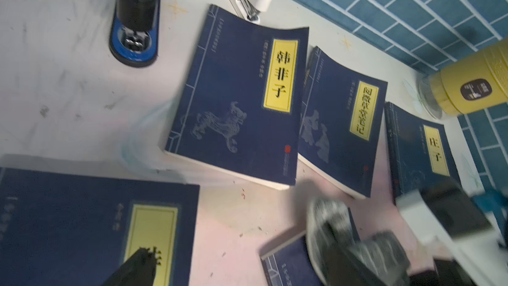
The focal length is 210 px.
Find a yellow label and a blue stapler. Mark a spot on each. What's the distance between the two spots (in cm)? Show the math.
Yellow label: pixel (283, 58), depth ≈ 25.2 cm
Blue stapler: pixel (134, 29), depth ≈ 16.4 cm
Difference in the image plane ≈ 13.5 cm
Depth difference = 25.2 − 16.4 = 8.8 cm
Total distance = √(difference in the image plane² + depth difference²) = √(13.5² + 8.8²) = 16.1 cm
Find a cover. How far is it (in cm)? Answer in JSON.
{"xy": [345, 96], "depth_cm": 31.2}
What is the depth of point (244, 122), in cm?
21.8
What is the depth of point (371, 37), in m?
0.475
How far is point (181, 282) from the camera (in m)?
0.121
